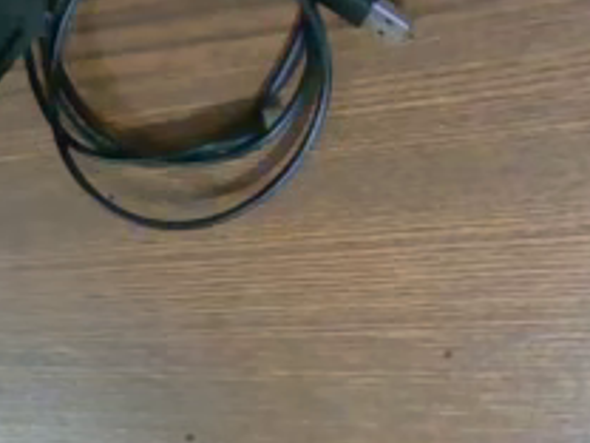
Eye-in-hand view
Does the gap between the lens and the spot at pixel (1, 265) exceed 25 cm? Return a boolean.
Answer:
true
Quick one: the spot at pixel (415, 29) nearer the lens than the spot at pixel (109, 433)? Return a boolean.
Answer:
true
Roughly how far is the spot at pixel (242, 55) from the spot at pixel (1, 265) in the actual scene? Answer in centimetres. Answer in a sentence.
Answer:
Taking depth into account, the spot at pixel (242, 55) and the spot at pixel (1, 265) are 13.0 cm apart.
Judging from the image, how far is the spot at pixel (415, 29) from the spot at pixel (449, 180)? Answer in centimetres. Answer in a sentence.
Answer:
The real-world distance between the spot at pixel (415, 29) and the spot at pixel (449, 180) is approximately 4.8 cm.
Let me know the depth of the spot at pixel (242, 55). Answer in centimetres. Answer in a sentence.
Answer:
The camera sees the spot at pixel (242, 55) at a depth of 31.9 cm.
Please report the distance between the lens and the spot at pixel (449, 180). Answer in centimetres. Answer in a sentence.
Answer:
Along the camera's viewing axis, the spot at pixel (449, 180) is 31.5 cm out.
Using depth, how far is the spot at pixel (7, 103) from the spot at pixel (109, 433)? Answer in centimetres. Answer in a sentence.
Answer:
The spot at pixel (7, 103) and the spot at pixel (109, 433) sit about 13.8 cm from each other.
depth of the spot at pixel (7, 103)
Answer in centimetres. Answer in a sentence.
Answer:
The spot at pixel (7, 103) is at a depth of 34.3 cm.
